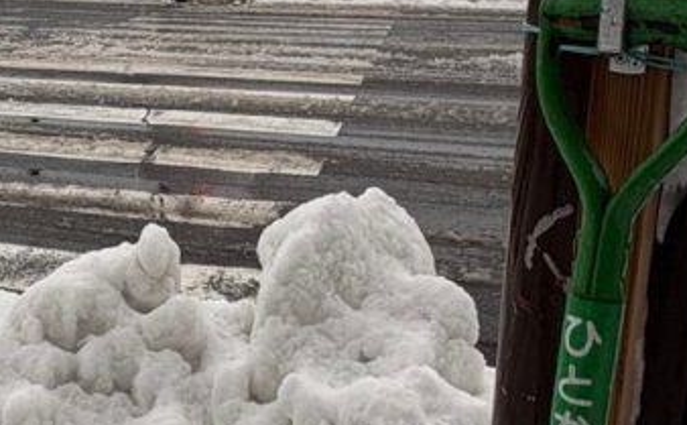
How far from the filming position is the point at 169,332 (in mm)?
2882

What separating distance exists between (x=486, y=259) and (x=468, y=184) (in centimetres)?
134

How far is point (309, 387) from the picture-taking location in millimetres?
2631

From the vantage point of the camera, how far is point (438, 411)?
265cm

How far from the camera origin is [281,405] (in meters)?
2.68

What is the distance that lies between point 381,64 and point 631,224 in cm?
951

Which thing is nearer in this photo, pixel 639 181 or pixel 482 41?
pixel 639 181

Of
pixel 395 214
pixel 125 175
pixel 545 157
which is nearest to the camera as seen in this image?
pixel 545 157

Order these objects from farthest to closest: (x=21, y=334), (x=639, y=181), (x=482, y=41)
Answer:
(x=482, y=41) → (x=21, y=334) → (x=639, y=181)

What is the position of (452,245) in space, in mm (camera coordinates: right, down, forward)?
(579, 168, 5298)

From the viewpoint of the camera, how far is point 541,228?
5.50ft

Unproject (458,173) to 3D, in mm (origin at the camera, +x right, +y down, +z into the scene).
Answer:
(778, -292, 6620)

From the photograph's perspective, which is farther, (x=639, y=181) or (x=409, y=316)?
(x=409, y=316)

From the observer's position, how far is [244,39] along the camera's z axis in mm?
12558

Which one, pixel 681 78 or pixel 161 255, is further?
pixel 161 255

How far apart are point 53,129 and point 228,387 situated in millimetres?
5133

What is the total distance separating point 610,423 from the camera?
5.69ft

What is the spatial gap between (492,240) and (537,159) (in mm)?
3764

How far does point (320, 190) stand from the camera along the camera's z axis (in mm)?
6112

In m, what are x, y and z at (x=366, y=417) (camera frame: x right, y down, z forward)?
(0.04, 0.53, 2.46)

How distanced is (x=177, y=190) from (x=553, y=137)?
15.2 feet

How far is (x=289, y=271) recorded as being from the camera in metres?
3.00

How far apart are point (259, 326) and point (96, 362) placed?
537mm
